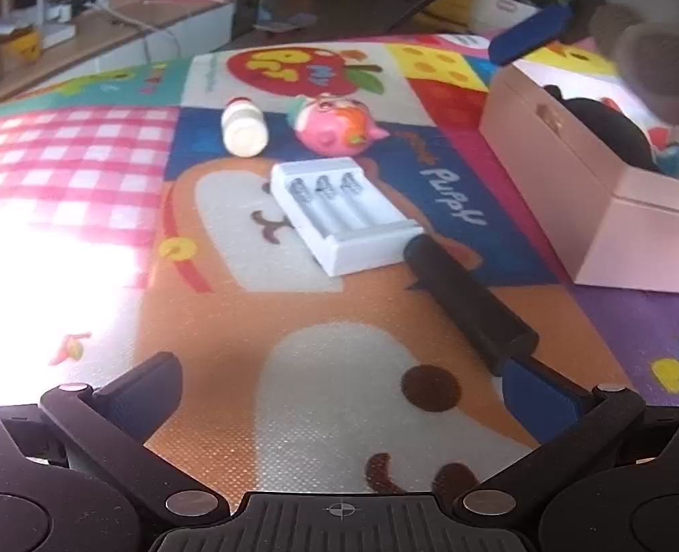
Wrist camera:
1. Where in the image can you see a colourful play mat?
(2, 167)
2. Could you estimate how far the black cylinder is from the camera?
196 millimetres
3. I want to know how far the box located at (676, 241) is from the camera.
222 millimetres
